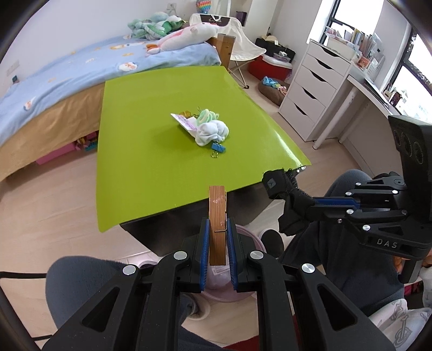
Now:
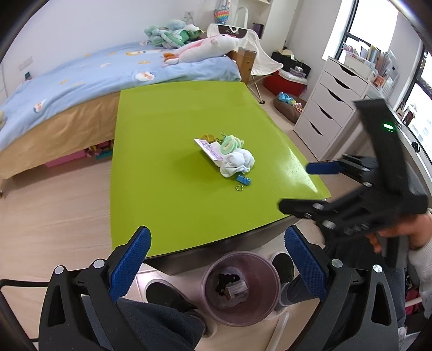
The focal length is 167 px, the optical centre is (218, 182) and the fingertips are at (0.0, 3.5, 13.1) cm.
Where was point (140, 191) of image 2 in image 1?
[122, 165]
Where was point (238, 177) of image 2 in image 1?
[212, 145]
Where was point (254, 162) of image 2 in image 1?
[228, 132]
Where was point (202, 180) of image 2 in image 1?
[179, 151]
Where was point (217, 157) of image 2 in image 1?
[192, 128]
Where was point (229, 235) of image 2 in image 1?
[204, 197]
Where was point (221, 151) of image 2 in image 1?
[197, 124]
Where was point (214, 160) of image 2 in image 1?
[189, 131]
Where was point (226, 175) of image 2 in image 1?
[201, 144]
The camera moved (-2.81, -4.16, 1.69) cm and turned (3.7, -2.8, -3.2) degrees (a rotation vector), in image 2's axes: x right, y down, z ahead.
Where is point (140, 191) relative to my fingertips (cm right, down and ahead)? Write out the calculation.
Match in image 1: (122, 165)
Lens distortion: too large to triangulate
Depth ≈ 26.8 cm
Right of the camera ≈ -13.6 cm
Down from the camera ≈ 1.5 cm
From the fingertips = (right, down, depth) - fingertips = (-13.6, 1.5, 26.8) - (0.0, 3.5, 13.1) = (-13.6, -2.0, 13.7) cm
Would closing now pinch that exact spot? no
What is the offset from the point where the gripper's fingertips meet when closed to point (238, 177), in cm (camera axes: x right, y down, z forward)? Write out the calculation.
Match in image 1: (212, 145)
Lens distortion: small
With the camera's turn undone = (212, 145) rotated by (-3.7, 2.8, 3.2) degrees = (222, 156)
Disparity in y = 156 - 177 = -21 px
Pixels from centre = 156 - 182 = -26 px
Depth = (focal length × move down - pixels from centre × move ahead) / disparity = (167 × (-4.16) - (-26) × 1.69) / (-21) = (-694.72 - (-43.94)) / (-21) = -650.78 / (-21) = 31.0 cm
Right of the camera = (x - centre x) × depth / focal length = (238 - 218) × 31.0 / 167 = 3.7 cm
Down from the camera = (y - centre y) × depth / focal length = (177 - 182) × 31.0 / 167 = -0.9 cm
From the fingertips = (right, down, depth) - fingertips = (3.7, -0.9, 31.0) - (0.0, 3.5, 13.1) = (3.7, -4.4, 17.9) cm
Would closing now pinch that exact spot? no
